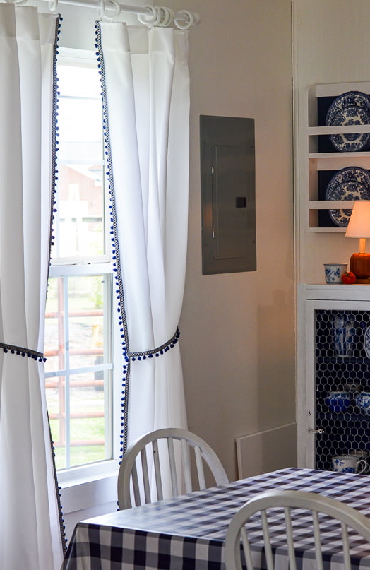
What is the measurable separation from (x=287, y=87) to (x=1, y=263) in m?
1.87

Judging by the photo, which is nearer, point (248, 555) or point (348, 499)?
point (248, 555)

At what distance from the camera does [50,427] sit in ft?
10.6

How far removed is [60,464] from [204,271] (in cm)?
101

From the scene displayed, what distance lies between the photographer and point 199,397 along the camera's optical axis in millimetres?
3725

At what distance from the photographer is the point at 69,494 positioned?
10.6 ft

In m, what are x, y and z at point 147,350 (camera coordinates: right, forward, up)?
(-0.14, 3.28, -0.24)

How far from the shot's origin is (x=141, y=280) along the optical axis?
128 inches

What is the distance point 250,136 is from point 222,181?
0.92 ft

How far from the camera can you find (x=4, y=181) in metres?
2.84

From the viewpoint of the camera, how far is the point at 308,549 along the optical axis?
6.38ft

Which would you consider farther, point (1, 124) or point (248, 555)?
point (1, 124)

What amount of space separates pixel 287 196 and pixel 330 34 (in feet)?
2.50

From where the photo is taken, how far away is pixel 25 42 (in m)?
2.90

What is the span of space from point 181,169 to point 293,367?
1288 millimetres

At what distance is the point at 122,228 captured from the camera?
3.24 meters

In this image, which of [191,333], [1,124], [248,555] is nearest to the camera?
[248,555]

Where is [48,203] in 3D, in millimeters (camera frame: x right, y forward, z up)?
(-464, 2982, 276)

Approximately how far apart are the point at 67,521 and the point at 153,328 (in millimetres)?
781

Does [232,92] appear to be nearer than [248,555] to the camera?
No

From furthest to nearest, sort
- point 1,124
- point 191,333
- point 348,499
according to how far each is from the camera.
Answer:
1. point 191,333
2. point 1,124
3. point 348,499

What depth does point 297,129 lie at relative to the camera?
13.5 feet

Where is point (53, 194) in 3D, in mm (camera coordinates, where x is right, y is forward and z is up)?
(-449, 2997, 308)
